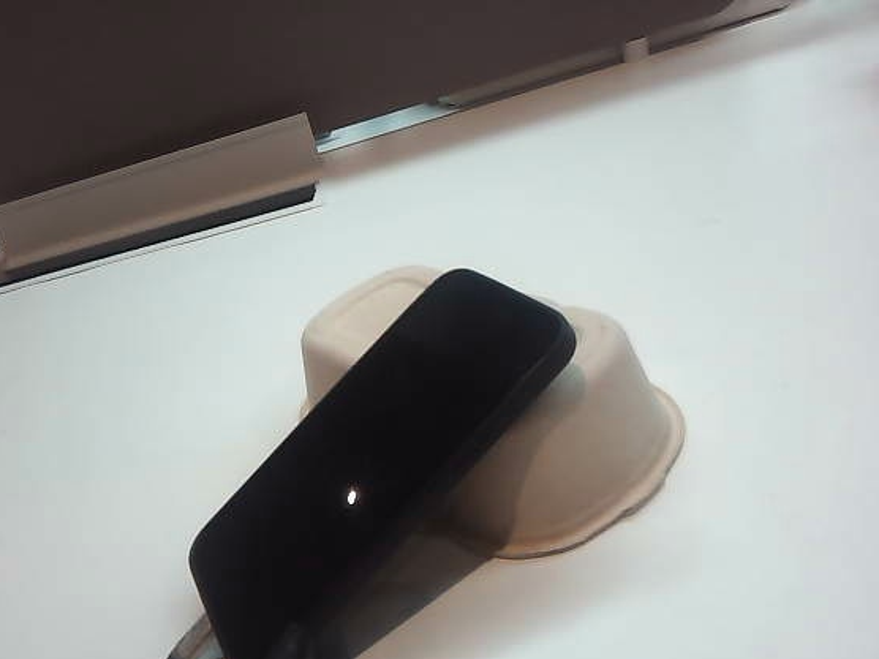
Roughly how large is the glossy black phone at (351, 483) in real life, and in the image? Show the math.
True size ≈ 16.1 cm
Edges: (215, 629), (525, 297)
Apparent size = √((525 - 215)² + (629 - 297)²) = 454 px
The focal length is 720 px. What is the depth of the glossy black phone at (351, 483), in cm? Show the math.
Depth = focal length × true size / apparent size = 720 × 16.1 / 454 = 25.5 cm
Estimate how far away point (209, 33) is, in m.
0.688
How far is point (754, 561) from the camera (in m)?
0.238
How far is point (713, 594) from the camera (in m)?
0.233
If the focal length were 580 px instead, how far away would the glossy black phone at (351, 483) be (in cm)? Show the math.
Depth = focal length × true size / apparent size = 580 × 16.1 / 454 = 20.6 cm
